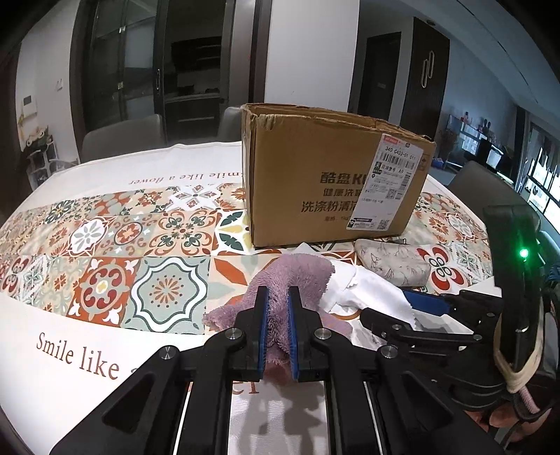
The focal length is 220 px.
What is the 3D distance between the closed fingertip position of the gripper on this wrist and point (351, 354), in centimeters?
7.2

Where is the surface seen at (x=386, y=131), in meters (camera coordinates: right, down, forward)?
(0.113, -0.110, 0.182)

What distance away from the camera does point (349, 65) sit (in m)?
1.044

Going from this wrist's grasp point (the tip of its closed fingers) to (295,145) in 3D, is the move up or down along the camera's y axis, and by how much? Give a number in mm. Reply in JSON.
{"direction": "up", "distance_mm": 117}

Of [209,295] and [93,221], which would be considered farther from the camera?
[93,221]

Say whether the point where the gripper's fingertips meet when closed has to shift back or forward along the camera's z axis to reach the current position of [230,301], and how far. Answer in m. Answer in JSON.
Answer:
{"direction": "forward", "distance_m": 0.068}

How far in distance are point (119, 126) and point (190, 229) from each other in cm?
63.5

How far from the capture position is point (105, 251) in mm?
228

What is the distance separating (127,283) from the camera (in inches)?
7.74

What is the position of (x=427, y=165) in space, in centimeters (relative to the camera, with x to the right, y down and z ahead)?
(19.3, -9.3, 21.6)

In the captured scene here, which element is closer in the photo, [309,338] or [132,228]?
[309,338]

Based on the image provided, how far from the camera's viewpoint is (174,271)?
0.219m

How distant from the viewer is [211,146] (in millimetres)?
570

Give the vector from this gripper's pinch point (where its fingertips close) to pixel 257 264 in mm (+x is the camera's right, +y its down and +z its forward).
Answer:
(-22, -5, 107)

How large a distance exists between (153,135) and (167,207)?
1.493 ft

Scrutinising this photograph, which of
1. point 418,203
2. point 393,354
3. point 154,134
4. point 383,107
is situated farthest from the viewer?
point 383,107

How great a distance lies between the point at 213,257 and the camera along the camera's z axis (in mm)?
240

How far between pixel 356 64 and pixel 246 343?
3.964 m

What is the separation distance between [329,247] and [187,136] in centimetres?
331.9

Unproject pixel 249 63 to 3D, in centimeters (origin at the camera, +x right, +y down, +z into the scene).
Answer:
(-18.8, -116.2, 107.7)

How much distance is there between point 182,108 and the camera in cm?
256.5

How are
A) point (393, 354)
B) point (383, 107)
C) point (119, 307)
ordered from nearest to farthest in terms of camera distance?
point (393, 354)
point (119, 307)
point (383, 107)

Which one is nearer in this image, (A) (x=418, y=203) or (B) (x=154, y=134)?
(A) (x=418, y=203)

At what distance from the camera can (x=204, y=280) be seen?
0.214 meters

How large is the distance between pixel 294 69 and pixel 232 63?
1.512 ft

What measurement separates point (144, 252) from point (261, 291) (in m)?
0.202

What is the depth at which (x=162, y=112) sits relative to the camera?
118.6 centimetres
